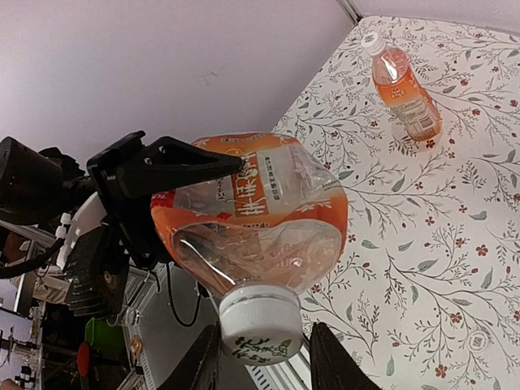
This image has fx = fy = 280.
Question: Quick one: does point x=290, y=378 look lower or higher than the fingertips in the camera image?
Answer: lower

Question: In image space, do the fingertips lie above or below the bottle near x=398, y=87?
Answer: below

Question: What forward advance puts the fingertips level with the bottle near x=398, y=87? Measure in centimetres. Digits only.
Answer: 29.0

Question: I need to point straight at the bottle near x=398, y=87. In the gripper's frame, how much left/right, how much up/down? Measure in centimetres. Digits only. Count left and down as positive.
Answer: [-18.5, -7.9]

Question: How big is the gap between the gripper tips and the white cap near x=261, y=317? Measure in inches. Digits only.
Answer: 0.8

